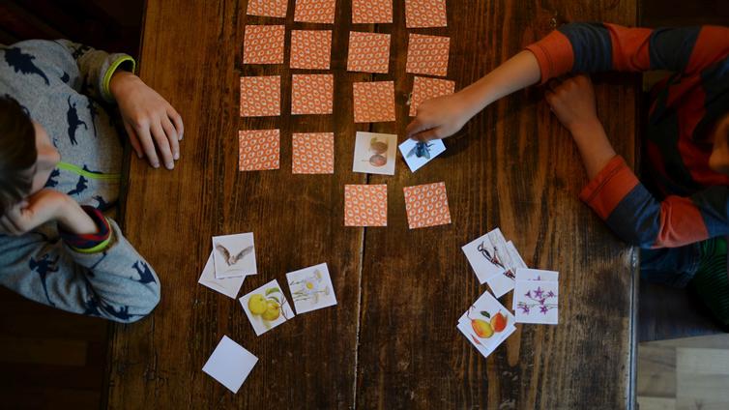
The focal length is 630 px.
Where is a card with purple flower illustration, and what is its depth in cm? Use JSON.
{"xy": [537, 302], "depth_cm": 82.0}
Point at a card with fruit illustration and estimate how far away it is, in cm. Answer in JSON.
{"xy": [267, 307], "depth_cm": 83.8}
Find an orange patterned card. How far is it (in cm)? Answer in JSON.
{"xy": [426, 205], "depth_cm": 84.0}
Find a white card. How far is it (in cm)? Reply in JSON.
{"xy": [230, 364], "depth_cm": 83.4}
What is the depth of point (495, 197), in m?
0.842
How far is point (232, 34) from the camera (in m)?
0.898
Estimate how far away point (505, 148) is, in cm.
85.1
